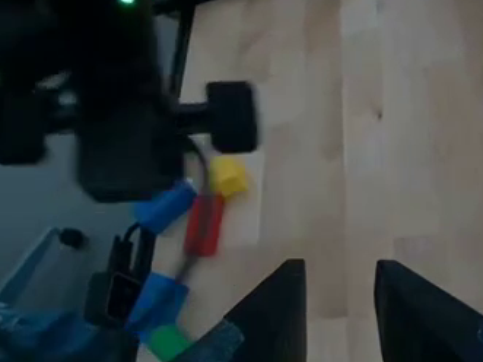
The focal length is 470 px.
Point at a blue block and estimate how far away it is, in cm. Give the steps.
Location: (164, 294)
Endpoints: (142, 339), (171, 279)
Size in pixels = √((171 - 142)² + (339 - 279)²) = 67 px
True size ≈ 5.8 cm
Distance = focal length · true size / size in pixels = 470 · 5.8 / 67 = 40.7 cm
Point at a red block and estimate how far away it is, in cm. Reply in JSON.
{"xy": [199, 247], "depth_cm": 46.6}
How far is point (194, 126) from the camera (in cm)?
33.6
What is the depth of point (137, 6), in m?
0.27
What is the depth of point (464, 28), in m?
0.49
